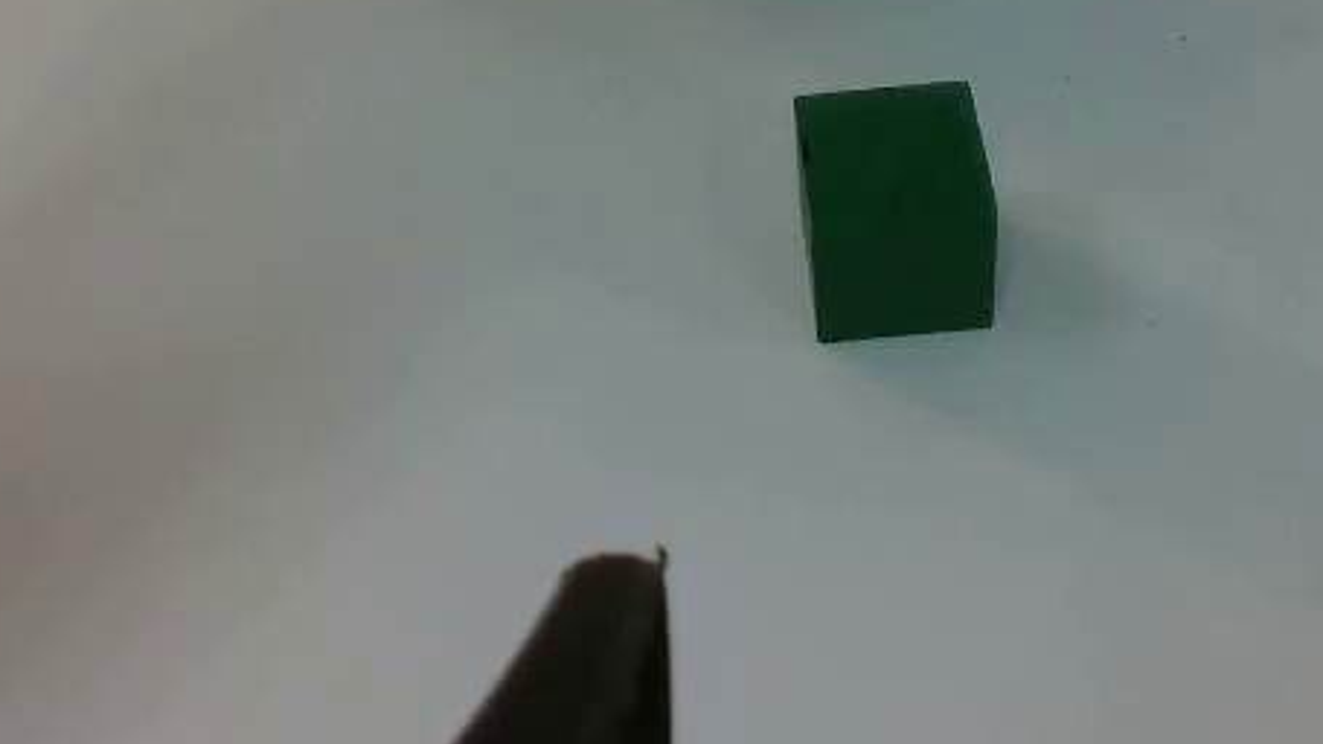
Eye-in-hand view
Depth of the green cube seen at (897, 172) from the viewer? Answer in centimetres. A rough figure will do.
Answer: 46 centimetres
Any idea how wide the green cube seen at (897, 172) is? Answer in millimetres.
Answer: 49 millimetres
